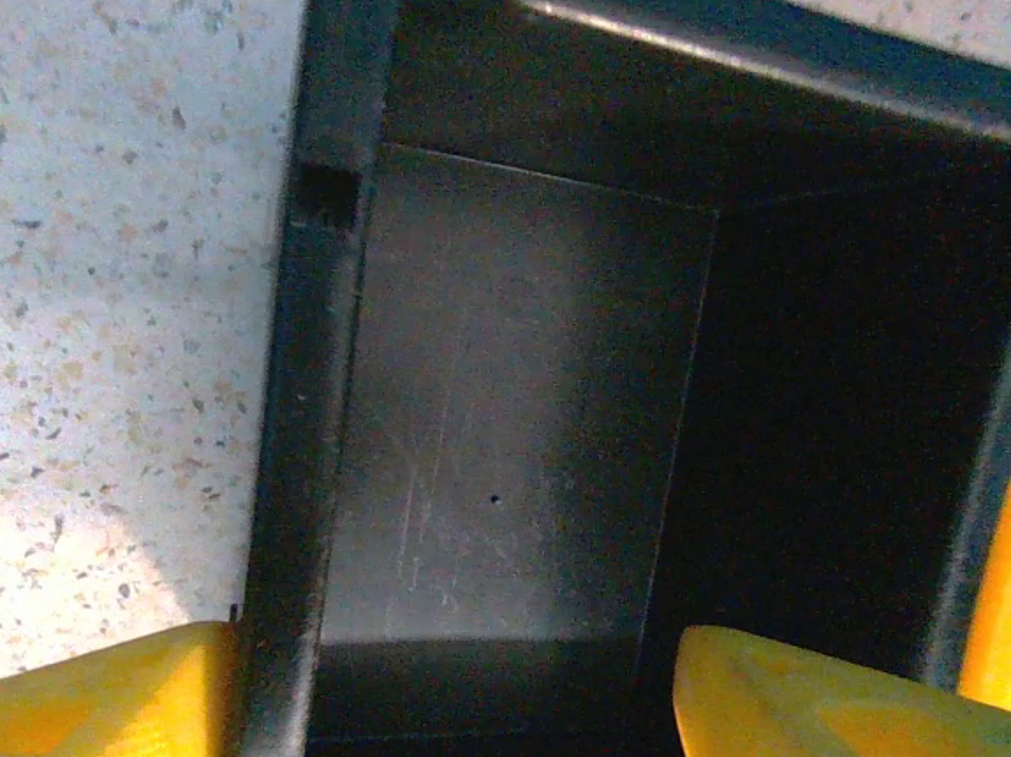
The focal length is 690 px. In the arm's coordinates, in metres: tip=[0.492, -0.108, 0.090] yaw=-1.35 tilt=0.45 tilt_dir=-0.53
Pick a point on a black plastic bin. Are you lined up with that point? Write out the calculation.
Black plastic bin: at (680, 238)
Spot straight below the gripper: (362, 511)
Error right in the image ~ 0.081 m
Error up in the image ~ 0.065 m
Image right, in the arm's axes = (cos(yaw), sin(yaw)) = (cos(-1.35), sin(-1.35)) = (0.219, -0.976)
Image up, in the arm's axes = (-sin(yaw), cos(yaw)) = (0.976, 0.219)
Move = error right * image right + error up * image up = 0.081 * (0.219, -0.976) + 0.065 * (0.976, 0.219) = (0.081, -0.065) m
Goal = tip + move = (0.492, -0.108) + (0.081, -0.065) = (0.573, -0.173) m
Length of the move = sqrt(0.081**2 + (-0.065)**2) = 0.104 m
Lined up (within 0.02 m)? 0.104 >= 0.02, so no
